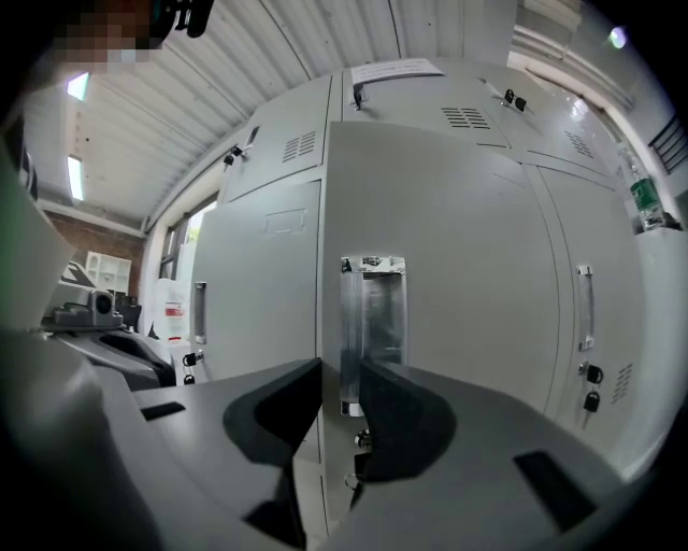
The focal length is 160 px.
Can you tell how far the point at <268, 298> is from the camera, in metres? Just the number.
0.203
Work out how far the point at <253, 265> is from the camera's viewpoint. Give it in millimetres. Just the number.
216
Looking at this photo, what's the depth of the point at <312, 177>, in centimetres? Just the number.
21.8
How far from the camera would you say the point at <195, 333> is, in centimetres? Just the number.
22.2
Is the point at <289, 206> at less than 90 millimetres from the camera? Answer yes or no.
no
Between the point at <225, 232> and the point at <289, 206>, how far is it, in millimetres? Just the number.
132
